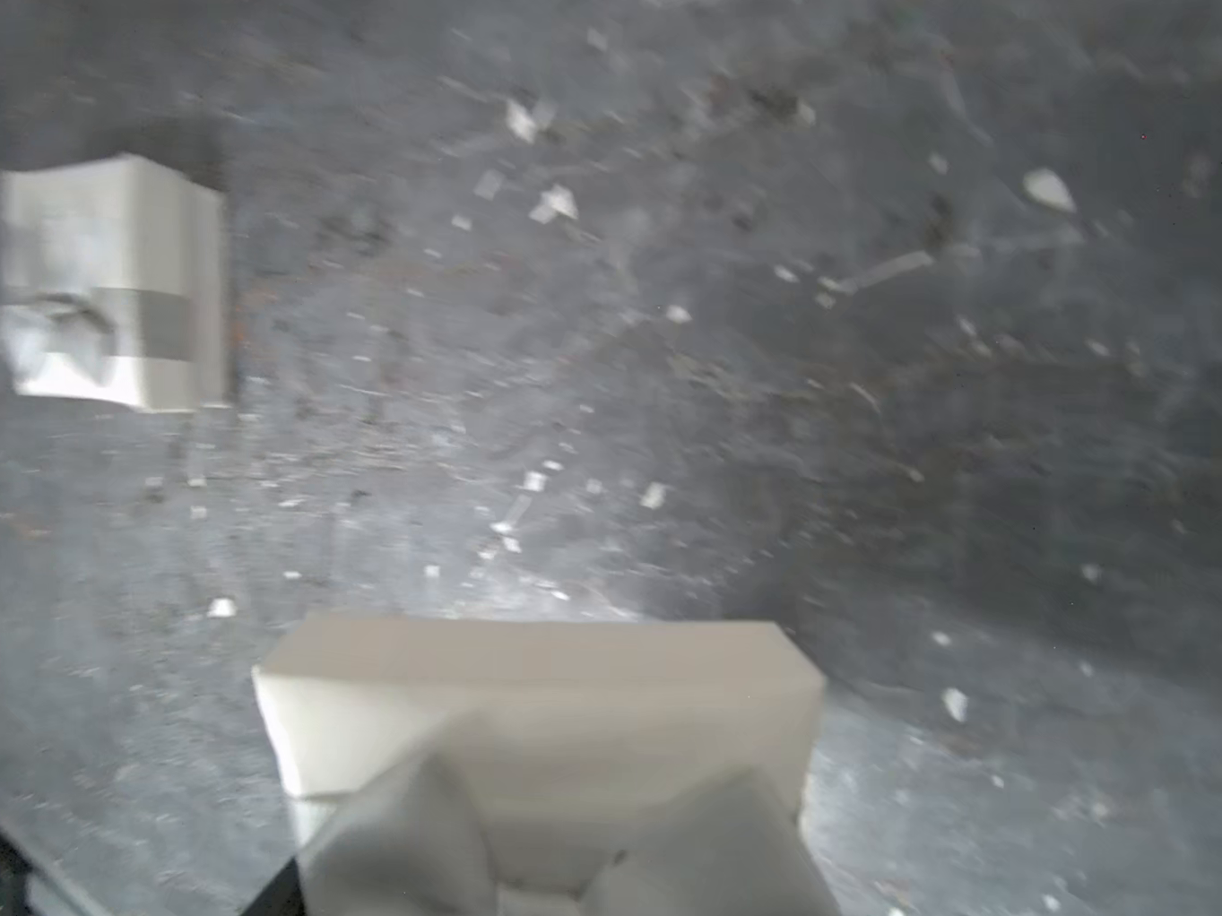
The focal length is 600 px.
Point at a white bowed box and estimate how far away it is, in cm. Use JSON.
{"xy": [110, 319], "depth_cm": 19.6}
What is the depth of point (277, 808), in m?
0.251
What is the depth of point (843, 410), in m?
0.143
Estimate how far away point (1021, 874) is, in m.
0.140
